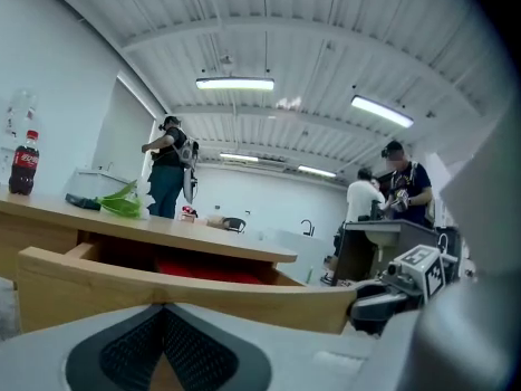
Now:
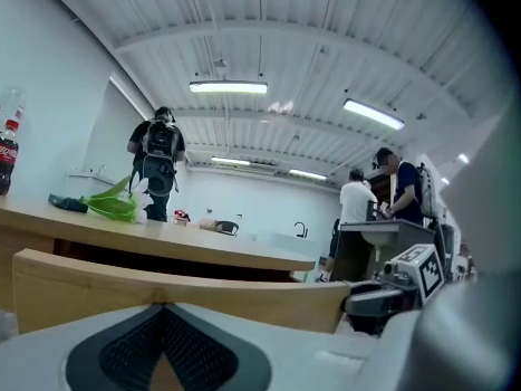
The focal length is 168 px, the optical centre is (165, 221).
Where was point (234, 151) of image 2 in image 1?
[243, 147]
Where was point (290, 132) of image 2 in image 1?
[298, 128]
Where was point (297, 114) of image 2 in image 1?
[305, 110]
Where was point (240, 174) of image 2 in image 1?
[249, 171]
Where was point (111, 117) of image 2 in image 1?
[119, 115]
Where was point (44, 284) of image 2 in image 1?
moved
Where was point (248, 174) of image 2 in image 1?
[257, 171]
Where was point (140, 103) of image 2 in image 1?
[147, 100]
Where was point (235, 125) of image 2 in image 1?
[243, 121]
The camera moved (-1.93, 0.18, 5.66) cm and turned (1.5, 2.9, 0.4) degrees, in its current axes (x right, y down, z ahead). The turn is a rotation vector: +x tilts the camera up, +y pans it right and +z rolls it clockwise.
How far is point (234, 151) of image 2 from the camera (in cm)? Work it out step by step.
In image 1: (243, 147)
Lens distortion: too large to triangulate
Depth by eye ≈ 454.5 cm
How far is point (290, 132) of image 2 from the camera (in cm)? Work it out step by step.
In image 1: (298, 128)
Lens distortion: too large to triangulate
Depth by eye ≈ 306.4 cm
